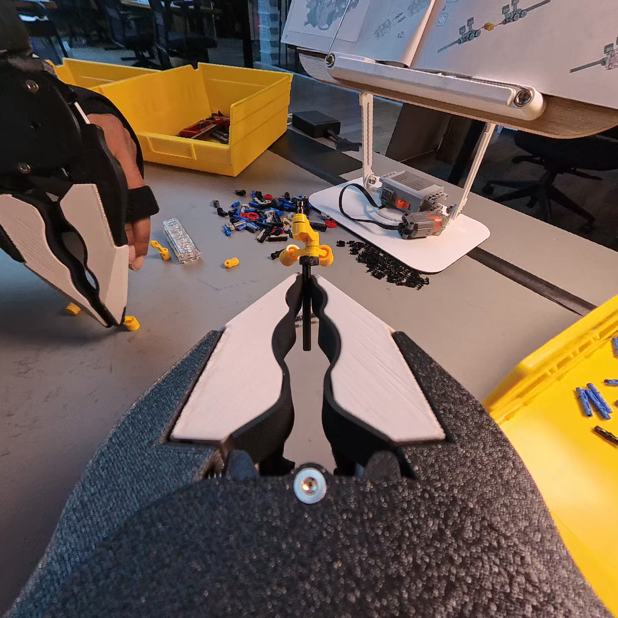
[INFO] real distance the spot at (587, 345) to the spot at (195, 59): 3.928 meters.
[INFO] measured depth of the spot at (574, 276): 0.329 meters.
[INFO] the spot at (22, 530) depth from viewpoint: 0.154 meters.
[INFO] distance from camera to the spot at (587, 345): 0.165 meters.
